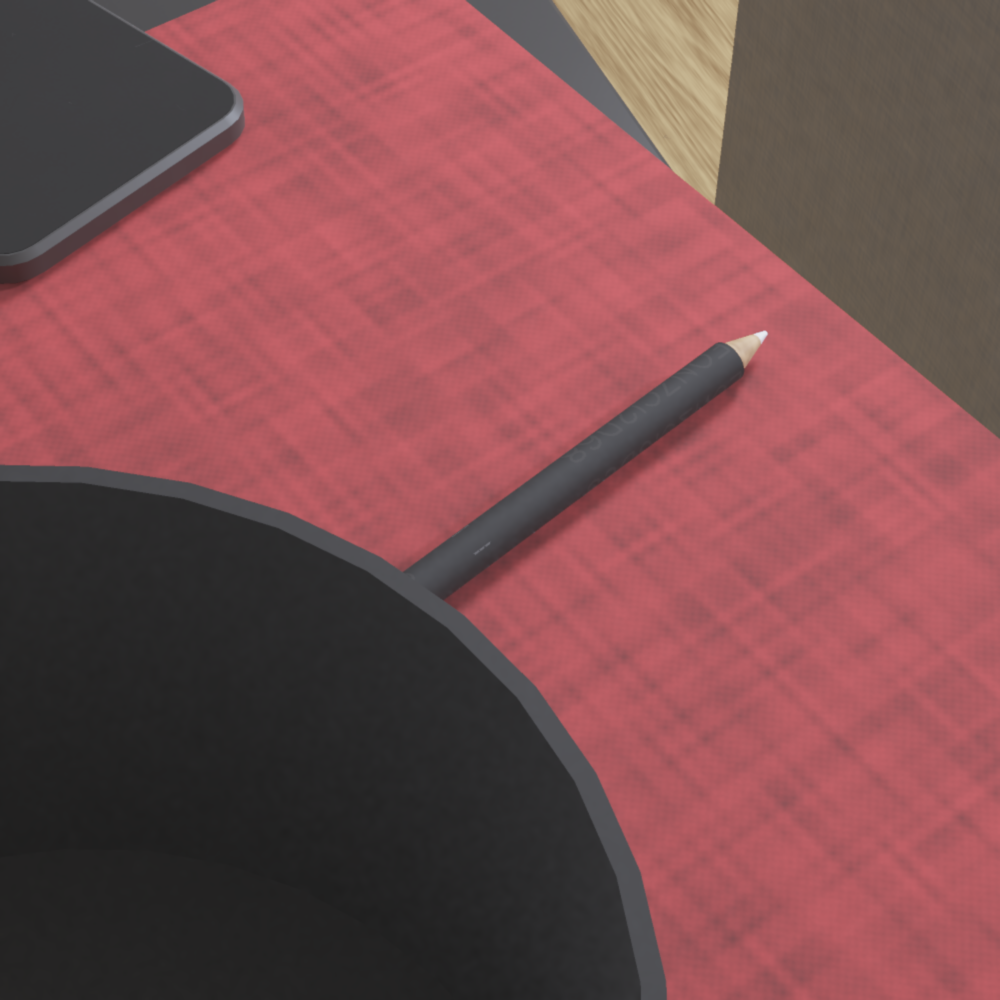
Input: The pen near x=582, y=468 is how far from the camera (cm)? Roughly is fine. Answer in a sentence.
Output: The camera sees the pen near x=582, y=468 at a depth of 42 centimeters.
Input: The point at x=764, y=253 is how far from the camera (cm)? Roughly is fine. Answer in a sentence.
Output: The camera sees the point at x=764, y=253 at a depth of 47 centimeters.
Input: The point at x=34, y=99 is how far from the camera (cm)? Roughly is fine. Answer in a sentence.
Output: The camera sees the point at x=34, y=99 at a depth of 49 centimeters.
Input: The point at x=411, y=391 is how far from the camera (cm)? Roughly is fine. Answer in a sentence.
Output: The camera sees the point at x=411, y=391 at a depth of 45 centimeters.
Input: The point at x=868, y=597 is how far from the camera (cm)? Roughly is fine. Answer in a sentence.
Output: The camera sees the point at x=868, y=597 at a depth of 41 centimeters.
Input: The point at x=270, y=626 is how far from the camera (cm)? Roughly is fine. Answer in a sentence.
Output: The camera sees the point at x=270, y=626 at a depth of 32 centimeters.
Input: What is the distance between the camera and the point at x=461, y=814 (cm)? Roughly is fine. Answer in a sentence.
Output: The range from the camera to the point at x=461, y=814 is 31 centimeters.
